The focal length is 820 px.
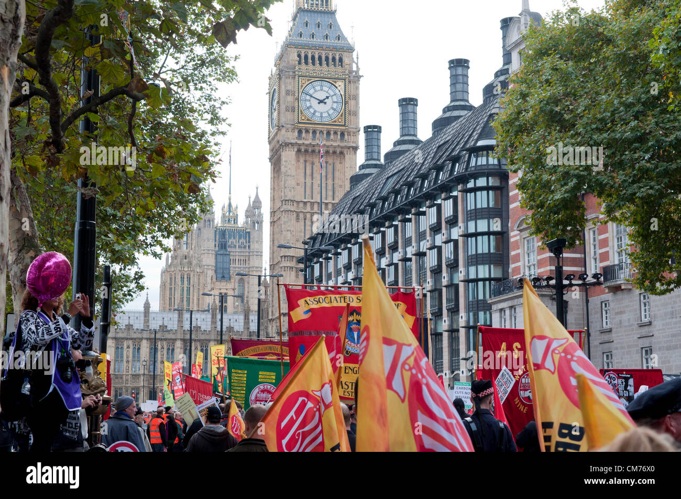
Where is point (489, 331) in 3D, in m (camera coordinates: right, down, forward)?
(2.07, 1.14, 11.37)

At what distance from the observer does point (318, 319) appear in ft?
40.5

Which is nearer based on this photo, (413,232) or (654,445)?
(654,445)

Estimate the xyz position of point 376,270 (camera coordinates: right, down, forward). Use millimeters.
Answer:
(208, 121, 4742)

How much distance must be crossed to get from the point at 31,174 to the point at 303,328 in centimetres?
434

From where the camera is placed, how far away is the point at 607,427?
3402 mm

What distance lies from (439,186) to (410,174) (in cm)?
1402

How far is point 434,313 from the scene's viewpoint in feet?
211

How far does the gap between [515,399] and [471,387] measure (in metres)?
3.21

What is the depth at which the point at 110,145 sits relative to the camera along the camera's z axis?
30.8 ft

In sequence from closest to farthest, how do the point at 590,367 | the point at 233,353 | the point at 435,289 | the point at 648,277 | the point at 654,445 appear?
1. the point at 654,445
2. the point at 590,367
3. the point at 233,353
4. the point at 648,277
5. the point at 435,289

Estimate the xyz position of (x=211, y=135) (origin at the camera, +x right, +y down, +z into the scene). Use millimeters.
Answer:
(-4714, -4186, 29984)

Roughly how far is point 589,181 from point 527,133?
153 inches

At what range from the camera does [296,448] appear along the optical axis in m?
6.09

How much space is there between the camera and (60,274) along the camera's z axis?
5.60 m

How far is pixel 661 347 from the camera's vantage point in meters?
34.1

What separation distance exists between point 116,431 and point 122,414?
446mm

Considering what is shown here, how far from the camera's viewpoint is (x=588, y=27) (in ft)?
84.5

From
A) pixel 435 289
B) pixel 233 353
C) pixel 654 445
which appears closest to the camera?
pixel 654 445

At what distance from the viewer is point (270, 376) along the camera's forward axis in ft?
46.1

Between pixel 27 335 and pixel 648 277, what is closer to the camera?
pixel 27 335

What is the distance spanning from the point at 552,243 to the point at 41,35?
1460 cm

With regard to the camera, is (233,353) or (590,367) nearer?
(590,367)
